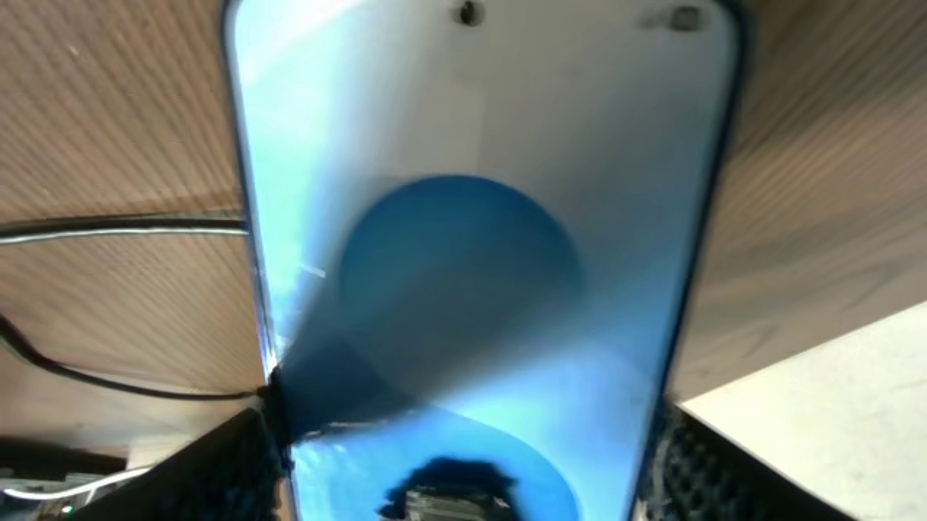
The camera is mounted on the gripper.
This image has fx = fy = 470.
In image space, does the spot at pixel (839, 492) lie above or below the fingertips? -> Below.
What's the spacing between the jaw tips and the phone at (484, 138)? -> Approx. 6.0 cm.
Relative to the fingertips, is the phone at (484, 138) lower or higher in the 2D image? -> Higher.
